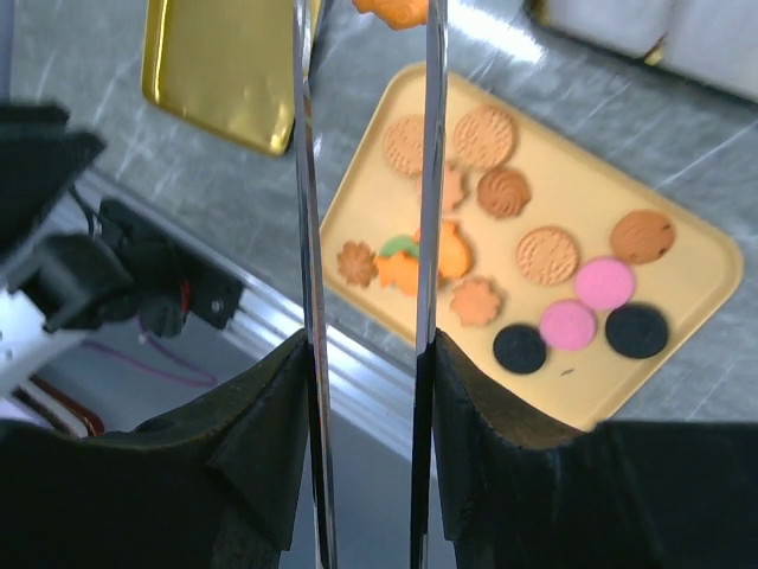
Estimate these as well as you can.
Which way, right or left, should the orange cookie at pixel x=546, y=251 be pushed, as seen from the camera, to bring it to the middle of the picture?
1. right 2. left
2

Starting above the green cookie at pixel x=404, y=243, does the gripper need to move right in the image to reach the orange cookie at pixel x=546, y=251?
1. no 2. yes
2

